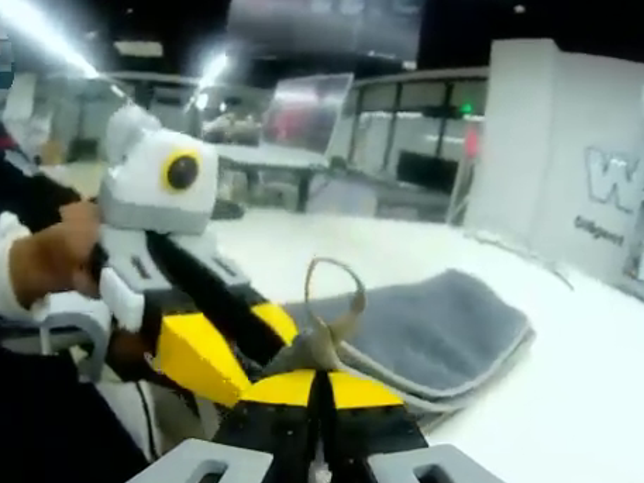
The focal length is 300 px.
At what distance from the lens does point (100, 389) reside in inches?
8.74

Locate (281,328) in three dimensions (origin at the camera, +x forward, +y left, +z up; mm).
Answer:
(145, 20, -44)

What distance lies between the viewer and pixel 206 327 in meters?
0.111

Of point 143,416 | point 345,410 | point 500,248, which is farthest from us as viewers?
point 500,248

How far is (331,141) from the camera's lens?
732mm

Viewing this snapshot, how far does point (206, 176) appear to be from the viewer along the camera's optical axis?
16.6 centimetres

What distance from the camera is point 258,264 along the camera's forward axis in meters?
0.403

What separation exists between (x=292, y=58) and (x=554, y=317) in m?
0.898

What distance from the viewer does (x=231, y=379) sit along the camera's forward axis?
0.311ft

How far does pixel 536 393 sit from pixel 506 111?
10.485 feet

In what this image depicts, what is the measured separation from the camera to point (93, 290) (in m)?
0.144

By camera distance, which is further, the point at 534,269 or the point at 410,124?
the point at 410,124

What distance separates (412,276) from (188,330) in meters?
0.412

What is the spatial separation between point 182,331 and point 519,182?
122.42 inches

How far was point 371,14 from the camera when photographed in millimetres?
624

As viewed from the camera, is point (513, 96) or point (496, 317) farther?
point (513, 96)

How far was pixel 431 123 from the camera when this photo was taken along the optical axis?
385.3 centimetres

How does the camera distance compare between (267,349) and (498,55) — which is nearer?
(267,349)

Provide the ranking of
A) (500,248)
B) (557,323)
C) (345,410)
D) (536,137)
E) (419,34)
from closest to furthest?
(345,410), (557,323), (419,34), (500,248), (536,137)

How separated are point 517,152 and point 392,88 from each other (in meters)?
2.727

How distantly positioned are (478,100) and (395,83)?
5.353ft

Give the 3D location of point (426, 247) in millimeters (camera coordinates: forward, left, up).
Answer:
(683, -249, -14)

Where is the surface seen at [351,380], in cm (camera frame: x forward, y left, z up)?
(10.1, -1.1, -5.1)
